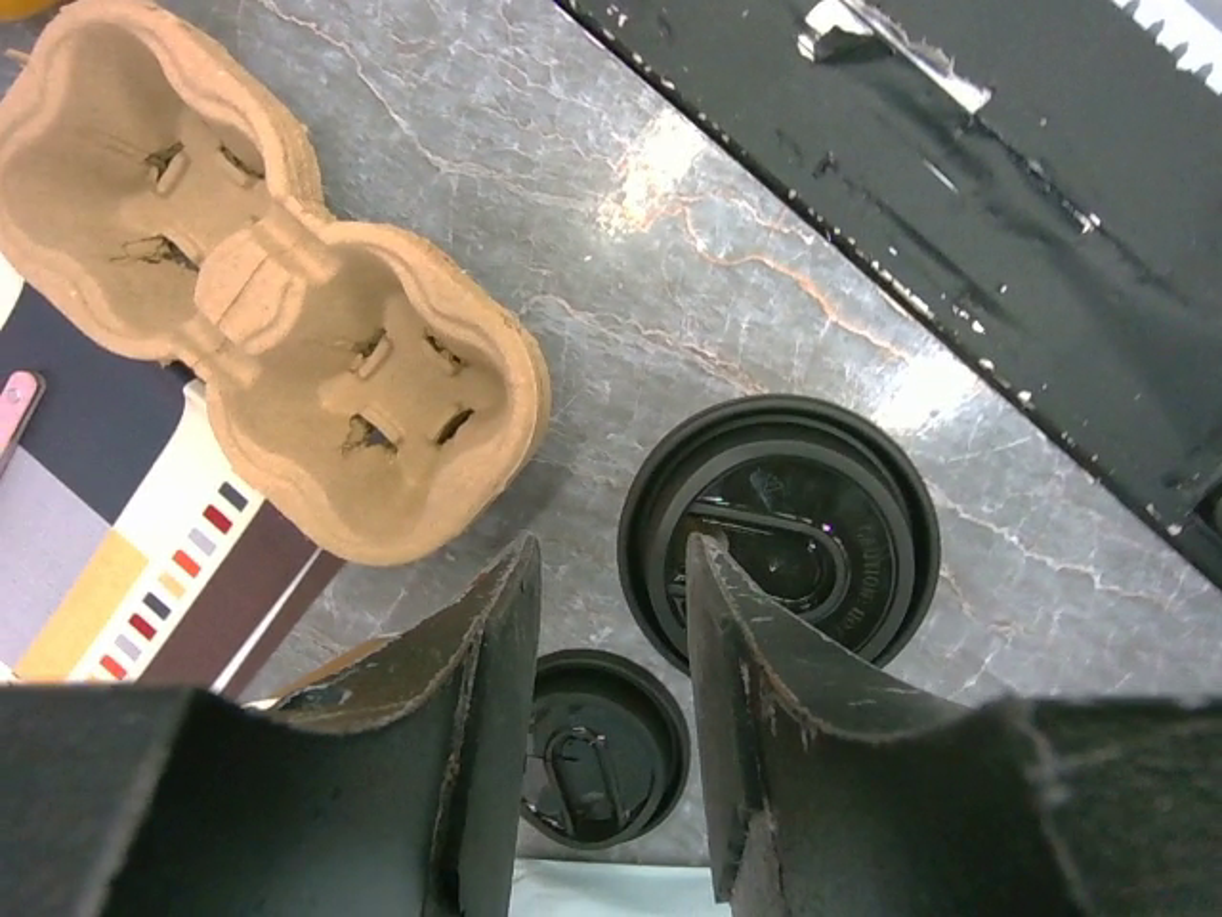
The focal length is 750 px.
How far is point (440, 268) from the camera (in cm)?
24.2
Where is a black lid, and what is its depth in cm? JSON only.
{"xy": [791, 478], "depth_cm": 19.5}
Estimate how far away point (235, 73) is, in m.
0.244
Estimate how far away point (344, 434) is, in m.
0.287
